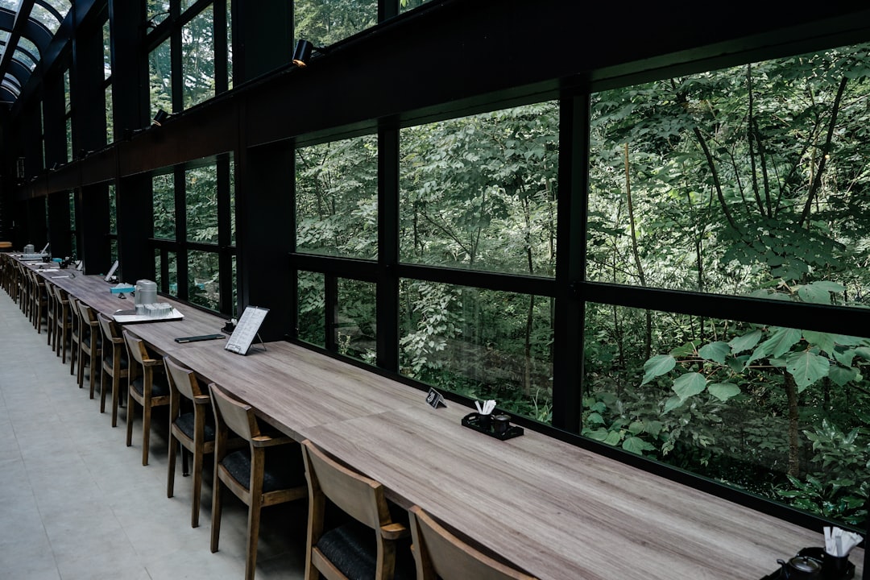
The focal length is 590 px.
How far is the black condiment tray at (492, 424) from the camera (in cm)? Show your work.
Endpoints: (466, 414), (523, 435)
True size: about 24.7 cm
Size in pixels = sqrt((523 - 466)^2 + (435 - 414)^2) = 61 px
Depth = focal length * true size / size in pixels = 590 * 24.7 / 61 = 238.9 cm
